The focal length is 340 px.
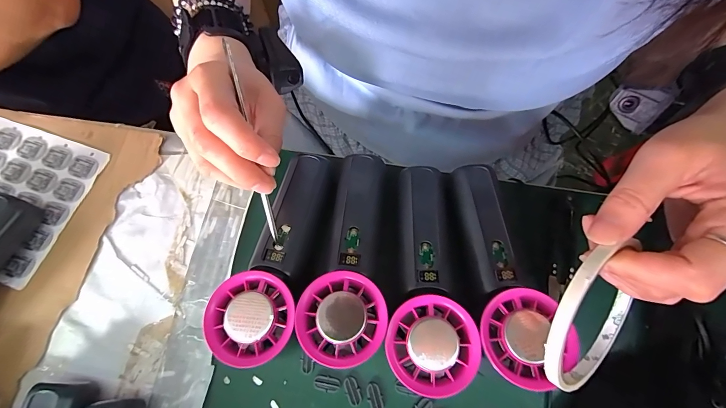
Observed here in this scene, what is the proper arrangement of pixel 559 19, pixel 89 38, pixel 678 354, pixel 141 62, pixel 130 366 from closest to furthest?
pixel 559 19 < pixel 678 354 < pixel 130 366 < pixel 89 38 < pixel 141 62

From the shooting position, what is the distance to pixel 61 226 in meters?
0.286

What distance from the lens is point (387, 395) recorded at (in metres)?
0.242

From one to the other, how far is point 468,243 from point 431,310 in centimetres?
6.3

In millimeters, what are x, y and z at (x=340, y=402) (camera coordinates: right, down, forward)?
(-16, 142, 241)

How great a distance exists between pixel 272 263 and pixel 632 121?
0.258 metres

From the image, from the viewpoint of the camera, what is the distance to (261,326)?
0.686ft

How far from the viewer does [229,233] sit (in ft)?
0.932

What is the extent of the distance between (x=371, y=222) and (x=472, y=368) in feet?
0.376

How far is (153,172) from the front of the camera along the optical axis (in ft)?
0.989

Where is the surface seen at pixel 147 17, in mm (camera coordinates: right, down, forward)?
(-309, -268, 482)

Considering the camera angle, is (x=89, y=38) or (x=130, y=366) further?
(x=89, y=38)

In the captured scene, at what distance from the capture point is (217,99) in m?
0.180

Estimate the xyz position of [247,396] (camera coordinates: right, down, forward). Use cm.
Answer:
(-8.4, 14.1, 24.6)

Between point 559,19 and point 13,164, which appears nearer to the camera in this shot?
point 559,19

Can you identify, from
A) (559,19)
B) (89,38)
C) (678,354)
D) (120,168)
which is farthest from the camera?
(89,38)

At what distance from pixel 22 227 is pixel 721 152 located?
1.483ft

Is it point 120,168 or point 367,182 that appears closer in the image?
point 367,182

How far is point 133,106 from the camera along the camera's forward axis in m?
0.484

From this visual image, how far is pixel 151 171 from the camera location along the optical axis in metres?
0.302

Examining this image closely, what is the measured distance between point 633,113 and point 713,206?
0.316ft

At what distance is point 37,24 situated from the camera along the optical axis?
0.315 m

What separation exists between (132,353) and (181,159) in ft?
0.533
